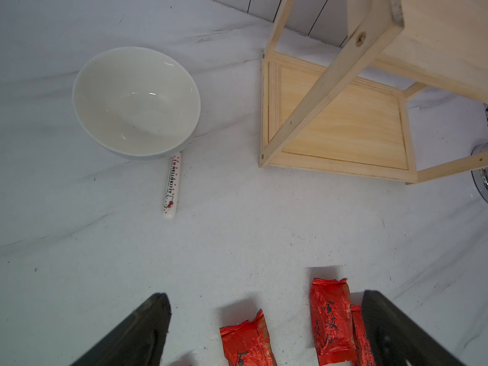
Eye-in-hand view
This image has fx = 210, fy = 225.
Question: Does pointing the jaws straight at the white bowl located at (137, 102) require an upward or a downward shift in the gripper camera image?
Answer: It's up.

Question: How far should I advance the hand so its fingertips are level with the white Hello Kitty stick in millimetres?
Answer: Something like 149 mm.

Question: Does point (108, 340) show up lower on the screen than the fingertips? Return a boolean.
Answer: True.

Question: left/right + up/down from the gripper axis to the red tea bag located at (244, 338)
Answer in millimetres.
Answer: You'd move 18 mm to the left and 167 mm down.

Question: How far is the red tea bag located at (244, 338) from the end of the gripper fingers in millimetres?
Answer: Looks like 183 mm.

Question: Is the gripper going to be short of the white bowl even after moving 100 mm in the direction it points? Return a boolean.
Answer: true

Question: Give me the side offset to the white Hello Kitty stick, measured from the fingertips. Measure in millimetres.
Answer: That's 111 mm to the left.

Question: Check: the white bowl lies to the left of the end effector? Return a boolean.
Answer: true

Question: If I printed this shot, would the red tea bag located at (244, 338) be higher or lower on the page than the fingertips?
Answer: The red tea bag located at (244, 338) is lower in the shot.

